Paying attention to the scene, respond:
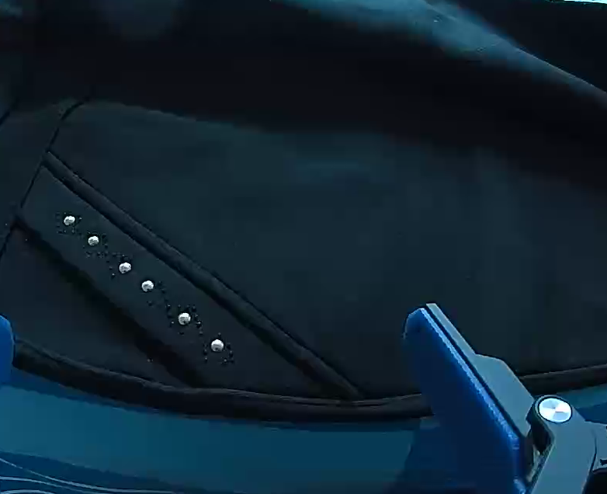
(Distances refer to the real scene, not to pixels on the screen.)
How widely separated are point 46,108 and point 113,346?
12.6 cm

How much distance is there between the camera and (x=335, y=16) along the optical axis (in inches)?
9.23

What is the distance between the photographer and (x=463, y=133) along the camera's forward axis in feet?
0.793

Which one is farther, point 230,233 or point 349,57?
point 349,57

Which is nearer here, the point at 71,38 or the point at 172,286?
the point at 172,286

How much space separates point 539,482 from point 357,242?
0.458 ft

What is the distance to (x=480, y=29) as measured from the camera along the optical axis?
26.9 centimetres

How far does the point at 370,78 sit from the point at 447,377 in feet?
0.610

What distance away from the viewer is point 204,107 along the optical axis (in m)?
0.218

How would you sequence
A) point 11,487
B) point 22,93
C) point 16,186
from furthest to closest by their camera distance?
1. point 22,93
2. point 16,186
3. point 11,487

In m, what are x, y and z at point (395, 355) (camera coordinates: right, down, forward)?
(0.035, 0.040, 0.174)

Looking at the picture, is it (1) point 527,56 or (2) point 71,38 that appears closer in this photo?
(2) point 71,38

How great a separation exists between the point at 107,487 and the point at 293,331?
8.9cm

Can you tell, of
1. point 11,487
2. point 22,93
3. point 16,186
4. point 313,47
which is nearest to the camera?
point 11,487

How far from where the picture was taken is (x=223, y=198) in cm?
19.1

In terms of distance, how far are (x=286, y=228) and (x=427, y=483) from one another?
0.117m

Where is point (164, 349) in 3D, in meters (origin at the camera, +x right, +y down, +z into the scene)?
(-0.047, 0.036, 0.158)

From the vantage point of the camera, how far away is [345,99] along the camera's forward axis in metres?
0.234

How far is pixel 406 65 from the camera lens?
243 mm

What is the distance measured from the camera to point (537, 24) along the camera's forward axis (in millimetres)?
290

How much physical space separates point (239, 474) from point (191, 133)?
14.4 centimetres

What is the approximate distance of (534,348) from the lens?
0.605ft

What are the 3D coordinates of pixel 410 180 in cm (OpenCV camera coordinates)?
(5.0, -2.9, 21.6)
